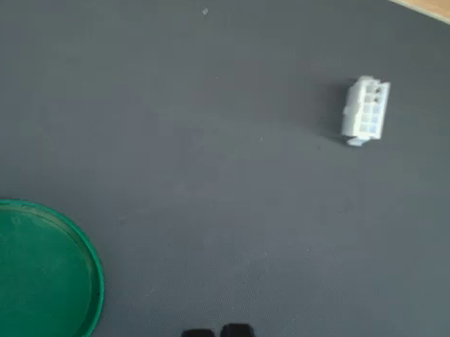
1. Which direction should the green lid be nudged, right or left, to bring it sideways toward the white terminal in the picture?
right
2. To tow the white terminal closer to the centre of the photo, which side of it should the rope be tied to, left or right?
left
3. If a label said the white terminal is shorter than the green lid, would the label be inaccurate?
no
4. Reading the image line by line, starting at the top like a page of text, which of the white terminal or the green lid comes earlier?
the white terminal
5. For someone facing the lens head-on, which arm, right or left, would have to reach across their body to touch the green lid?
left
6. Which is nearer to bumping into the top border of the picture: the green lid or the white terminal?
the white terminal
